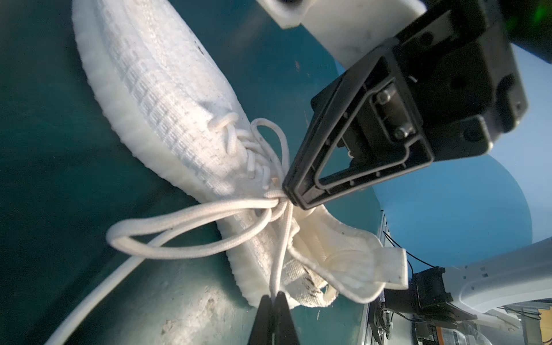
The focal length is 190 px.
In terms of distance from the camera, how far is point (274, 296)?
10.3cm

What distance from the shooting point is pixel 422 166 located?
10.4cm

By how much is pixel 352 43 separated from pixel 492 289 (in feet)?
1.328

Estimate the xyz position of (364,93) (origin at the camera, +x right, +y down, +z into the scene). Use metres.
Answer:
(0.046, -0.044, 0.095)

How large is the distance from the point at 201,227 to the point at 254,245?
0.137 ft

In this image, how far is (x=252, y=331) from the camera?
70mm

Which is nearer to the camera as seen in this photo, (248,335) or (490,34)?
(490,34)

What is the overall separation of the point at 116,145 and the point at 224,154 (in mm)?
60

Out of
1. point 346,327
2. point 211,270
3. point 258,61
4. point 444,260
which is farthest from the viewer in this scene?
point 444,260

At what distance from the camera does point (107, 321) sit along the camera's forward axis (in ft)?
0.306

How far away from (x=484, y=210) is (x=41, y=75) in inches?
33.29

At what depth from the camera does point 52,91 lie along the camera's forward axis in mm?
93

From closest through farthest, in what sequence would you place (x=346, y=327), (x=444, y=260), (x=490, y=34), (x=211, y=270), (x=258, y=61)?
1. (x=490, y=34)
2. (x=211, y=270)
3. (x=258, y=61)
4. (x=346, y=327)
5. (x=444, y=260)

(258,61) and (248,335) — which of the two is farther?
(258,61)

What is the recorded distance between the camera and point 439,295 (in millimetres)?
351

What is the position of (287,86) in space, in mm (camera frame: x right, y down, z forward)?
(23, -140, 286)

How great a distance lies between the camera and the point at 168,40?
11.3cm

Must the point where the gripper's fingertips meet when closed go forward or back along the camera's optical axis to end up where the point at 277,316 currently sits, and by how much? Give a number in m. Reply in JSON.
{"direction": "back", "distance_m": 0.017}

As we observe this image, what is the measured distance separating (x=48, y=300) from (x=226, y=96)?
13.5 cm

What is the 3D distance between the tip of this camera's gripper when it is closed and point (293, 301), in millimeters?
53

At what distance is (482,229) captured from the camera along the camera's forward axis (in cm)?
56.5

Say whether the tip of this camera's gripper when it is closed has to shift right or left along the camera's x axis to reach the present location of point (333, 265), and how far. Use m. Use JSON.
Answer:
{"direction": "right", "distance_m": 0.042}

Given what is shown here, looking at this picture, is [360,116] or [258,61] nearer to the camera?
[360,116]

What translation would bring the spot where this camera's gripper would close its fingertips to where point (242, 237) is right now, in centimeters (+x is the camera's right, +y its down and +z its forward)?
(-1.5, -2.7, 0.7)

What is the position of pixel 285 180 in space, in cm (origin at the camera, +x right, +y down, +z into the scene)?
(0.7, -0.3, 10.5)

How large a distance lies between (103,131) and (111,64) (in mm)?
33

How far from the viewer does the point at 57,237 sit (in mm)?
86
